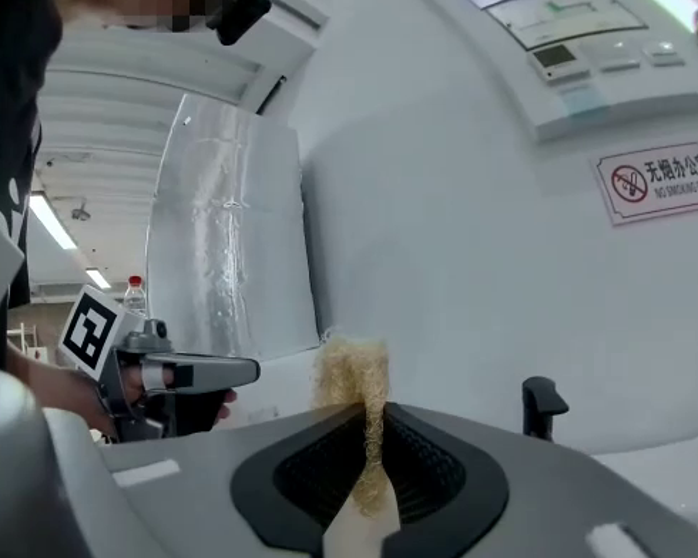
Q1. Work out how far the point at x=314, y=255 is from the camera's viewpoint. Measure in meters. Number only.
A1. 0.653

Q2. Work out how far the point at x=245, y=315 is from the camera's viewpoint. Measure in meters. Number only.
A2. 0.422

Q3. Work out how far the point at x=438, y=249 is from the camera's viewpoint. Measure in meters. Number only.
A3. 0.388

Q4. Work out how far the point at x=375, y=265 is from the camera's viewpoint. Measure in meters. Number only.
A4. 0.493

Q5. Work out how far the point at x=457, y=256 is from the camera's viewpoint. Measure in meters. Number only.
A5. 0.360

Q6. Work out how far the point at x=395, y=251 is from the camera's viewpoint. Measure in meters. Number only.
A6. 0.457

